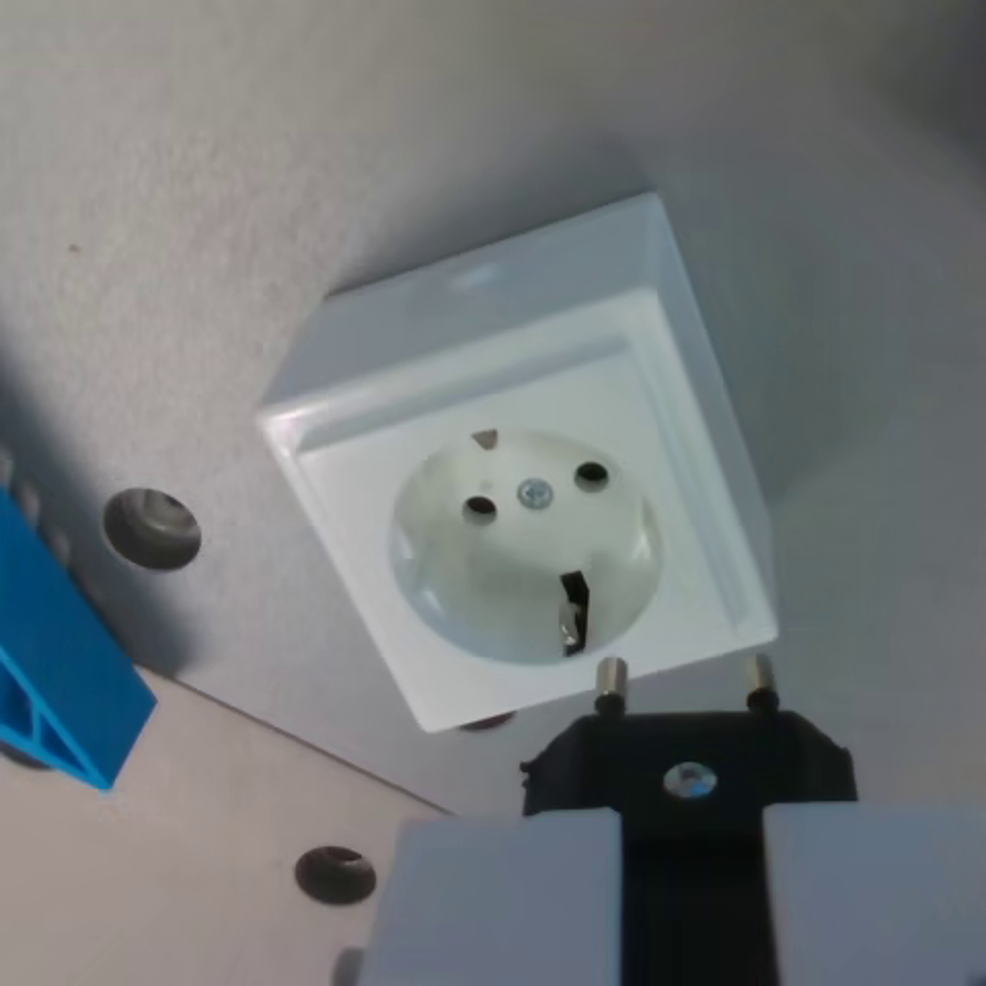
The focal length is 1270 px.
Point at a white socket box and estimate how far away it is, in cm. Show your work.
Position in the image: (524, 537)
Opposite edges: (445, 262), (585, 689)
Apparent size = √((585 - 445)² + (689 - 262)²) = 449 px
Real size ≈ 7.3 cm
Distance from the camera = focal length · real size / apparent size = 1270 · 7.3 / 449 = 20.6 cm
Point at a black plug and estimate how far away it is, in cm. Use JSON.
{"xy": [691, 773], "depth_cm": 11.9}
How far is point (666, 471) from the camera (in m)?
0.177
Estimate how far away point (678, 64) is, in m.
0.199
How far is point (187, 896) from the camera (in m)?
0.285
